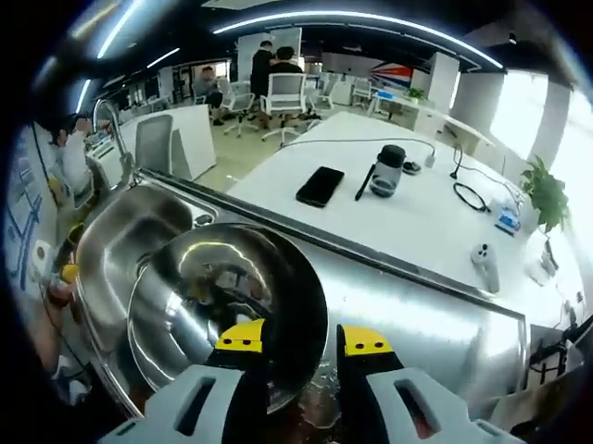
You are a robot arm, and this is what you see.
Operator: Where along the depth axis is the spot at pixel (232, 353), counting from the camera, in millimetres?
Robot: 68 millimetres.
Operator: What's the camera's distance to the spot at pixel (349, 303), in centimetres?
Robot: 24 centimetres.
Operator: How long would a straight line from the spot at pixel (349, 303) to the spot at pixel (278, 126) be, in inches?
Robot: 127 inches.
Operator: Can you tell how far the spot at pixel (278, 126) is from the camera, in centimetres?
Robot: 290 centimetres.
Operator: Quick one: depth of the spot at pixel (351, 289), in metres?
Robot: 0.26 metres.
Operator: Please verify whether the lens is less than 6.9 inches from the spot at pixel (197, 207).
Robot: No.
